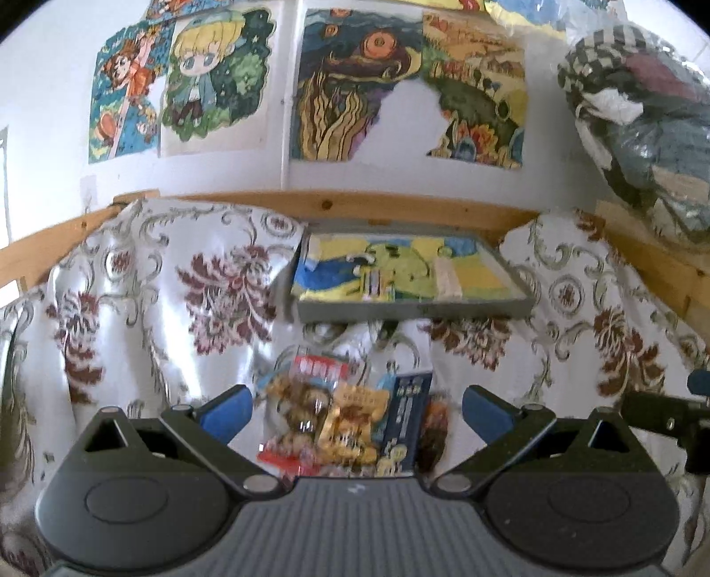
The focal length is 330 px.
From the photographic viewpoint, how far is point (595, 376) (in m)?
0.334

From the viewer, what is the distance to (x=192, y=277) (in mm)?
400

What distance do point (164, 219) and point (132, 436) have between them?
0.476m

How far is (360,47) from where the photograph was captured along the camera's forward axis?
1.765ft

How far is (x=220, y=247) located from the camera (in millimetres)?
454

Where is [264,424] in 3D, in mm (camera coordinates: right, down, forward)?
(-97, 121, 319)

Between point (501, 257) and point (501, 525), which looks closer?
point (501, 525)

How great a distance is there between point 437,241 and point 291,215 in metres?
0.295

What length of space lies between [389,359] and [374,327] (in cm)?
6.0

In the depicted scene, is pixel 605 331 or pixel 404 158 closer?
pixel 605 331

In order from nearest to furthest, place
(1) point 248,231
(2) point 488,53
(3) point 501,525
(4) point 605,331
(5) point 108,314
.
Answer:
(3) point 501,525 → (5) point 108,314 → (4) point 605,331 → (1) point 248,231 → (2) point 488,53

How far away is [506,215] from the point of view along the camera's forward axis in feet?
2.090

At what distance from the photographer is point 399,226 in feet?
2.109

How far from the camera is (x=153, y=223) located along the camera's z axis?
1.379 ft

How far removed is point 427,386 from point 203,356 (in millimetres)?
259

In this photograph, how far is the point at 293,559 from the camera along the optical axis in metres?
0.040

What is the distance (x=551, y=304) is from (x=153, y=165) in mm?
865

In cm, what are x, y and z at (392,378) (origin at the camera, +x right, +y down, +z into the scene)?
(4.1, 8.3, 37.9)

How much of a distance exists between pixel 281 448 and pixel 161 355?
0.156 m

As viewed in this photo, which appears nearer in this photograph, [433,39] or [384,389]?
[384,389]

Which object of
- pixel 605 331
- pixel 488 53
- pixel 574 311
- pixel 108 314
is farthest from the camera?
pixel 488 53

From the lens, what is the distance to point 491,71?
560 millimetres

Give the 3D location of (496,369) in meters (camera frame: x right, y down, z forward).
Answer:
(0.181, 0.081, 0.397)
